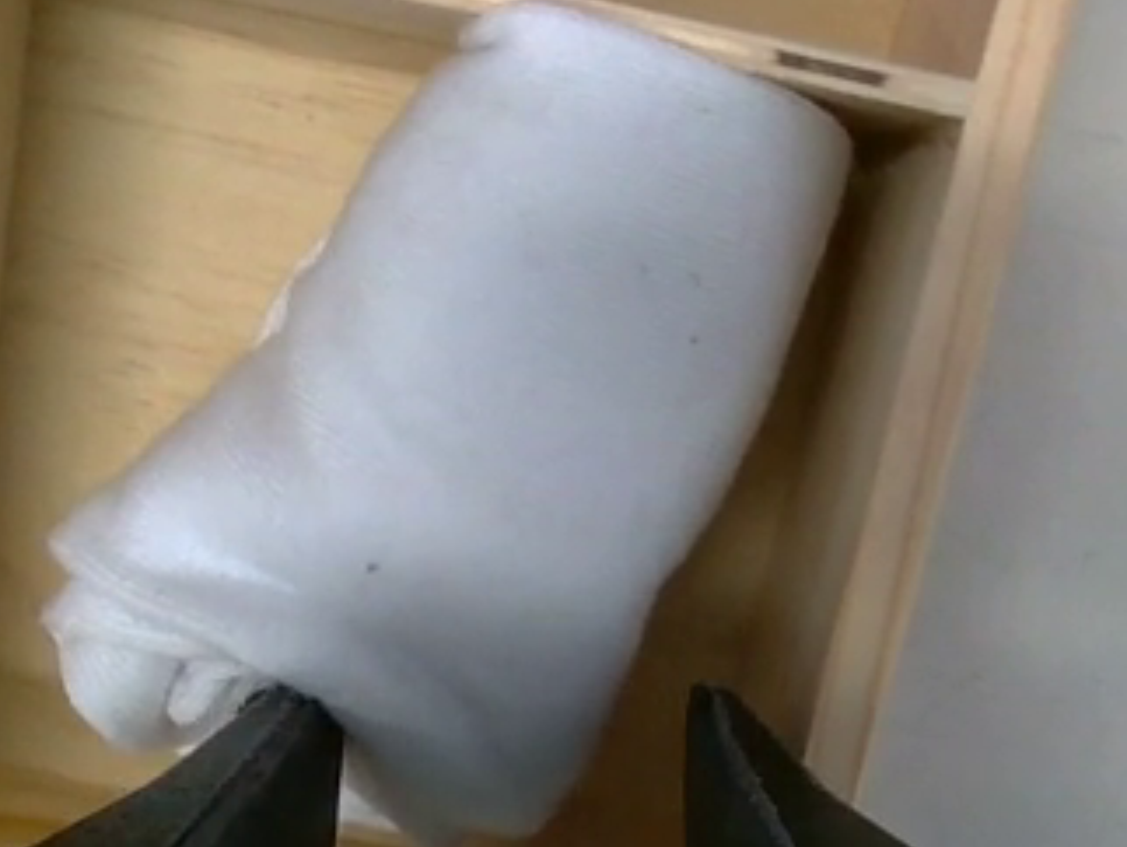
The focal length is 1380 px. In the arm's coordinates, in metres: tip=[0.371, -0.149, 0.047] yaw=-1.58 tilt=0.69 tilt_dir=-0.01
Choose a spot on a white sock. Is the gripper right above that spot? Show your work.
White sock: at (428, 505)
Spot straight below the gripper: (514, 710)
Offset right in the picture ≈ -0.008 m
Offset up in the picture ≈ 0.024 m
Picture right, in the arm's axes = (cos(yaw), sin(yaw)) = (cos(-1.58), sin(-1.58)) = (-0.009, -1.000)
Picture up, in the arm's axes = (-sin(yaw), cos(yaw)) = (1.000, -0.009)
Move = offset right * picture right + offset up * picture up = -0.008 * (-0.009, -1.000) + 0.024 * (1.000, -0.009) = (0.024, 0.008) m
Target = tip + move = (0.371, -0.149) + (0.024, 0.008) = (0.395, -0.141) m
Distance to move = sqrt(0.024^2 + 0.008^2) = 0.025 m
Lined up (within 0.02 m)? 0.025 >= 0.02, so no
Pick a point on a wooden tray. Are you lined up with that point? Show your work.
Wooden tray: at (89, 82)
Spot straight below the gripper: (514, 710)
Offset right in the picture ≈ -0.055 m
Offset up in the picture ≈ 0.070 m
Picture right, in the arm's axes = (cos(yaw), sin(yaw)) = (cos(-1.58), sin(-1.58)) = (-0.009, -1.000)
Picture up, in the arm's axes = (-sin(yaw), cos(yaw)) = (1.000, -0.009)
Move = offset right * picture right + offset up * picture up = -0.055 * (-0.009, -1.000) + 0.070 * (1.000, -0.009) = (0.070, 0.054) m
Target = tip + move = (0.371, -0.149) + (0.070, 0.054) = (0.441, -0.095) m
Distance to move = sqrt(0.070^2 + 0.054^2) = 0.088 m
Lined up (within 0.02 m)? 0.088 >= 0.02, so no
